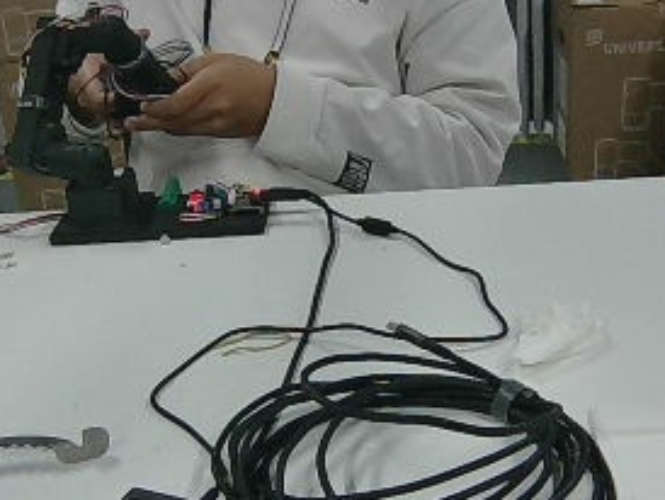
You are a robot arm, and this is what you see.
Q1. Check whether the distance from the camera to point (270, 265) is below 70 inches. (yes/no)
A1. Yes

Q2. Would point (367, 69) be farther from the viewpoint than point (309, 382)? (yes/no)
A2. Yes

Q3. What's the range from the camera to point (241, 328)?
A3. 33.0 inches

